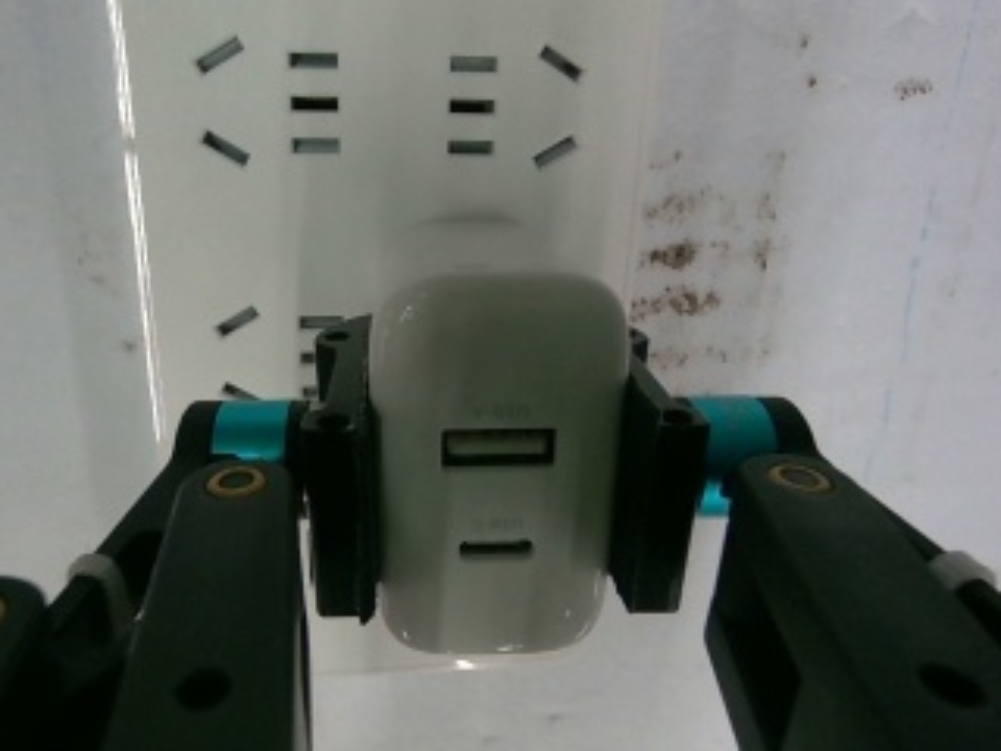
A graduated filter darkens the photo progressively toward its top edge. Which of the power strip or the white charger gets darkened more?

the power strip

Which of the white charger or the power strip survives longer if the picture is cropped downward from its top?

the white charger

